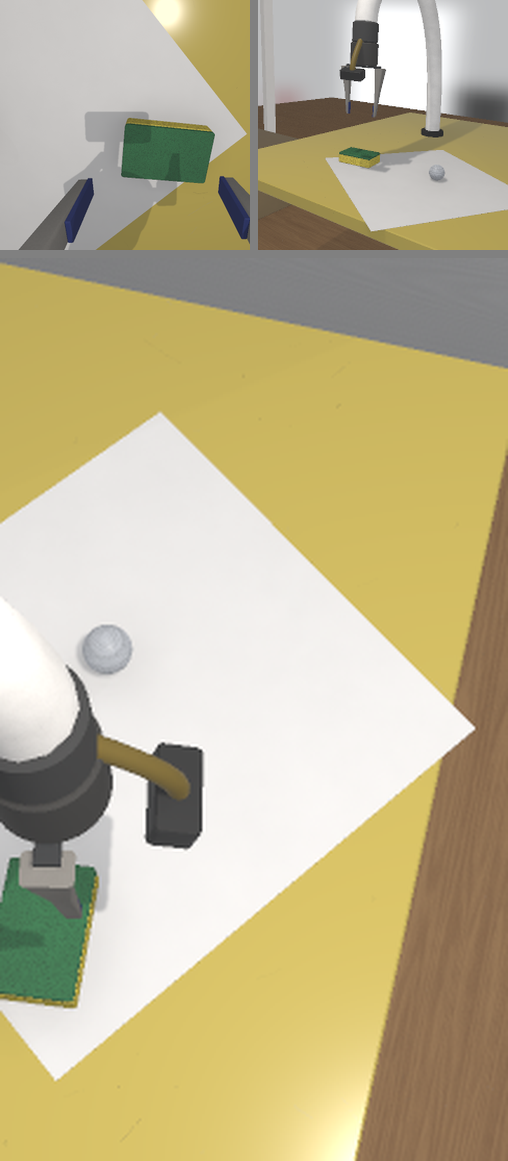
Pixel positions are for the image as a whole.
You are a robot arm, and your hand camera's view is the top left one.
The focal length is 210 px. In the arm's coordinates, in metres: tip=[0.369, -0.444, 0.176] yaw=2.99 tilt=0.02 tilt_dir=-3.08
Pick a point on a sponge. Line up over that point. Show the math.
Sponge: pixel (166, 150)
Going straight down, the gripper lands at: (151, 116)
Gap right in the picture: about 0.016 m
Gap up in the picture: about -0.033 m
Picture right, in the arm's axes = (cos(yaw), sin(yaw)) = (cos(2.99), sin(2.99)) = (-0.989, 0.151)
Picture up, in the arm's axes = (-sin(yaw), cos(yaw)) = (-0.151, -0.989)
Move = gap right * picture right + gap up * picture up = 0.016 * (-0.989, 0.151) + (-0.033) * (-0.151, -0.989) = (-0.011, 0.035) m
New position = tip + move = (0.369, -0.444) + (-0.011, 0.035) = (0.358, -0.409) m
Distance to move = sqrt((-0.011)^2 + 0.035^2) = 0.037 m
Lined up before moving (within 0.02 m)? 0.037 >= 0.02, so no
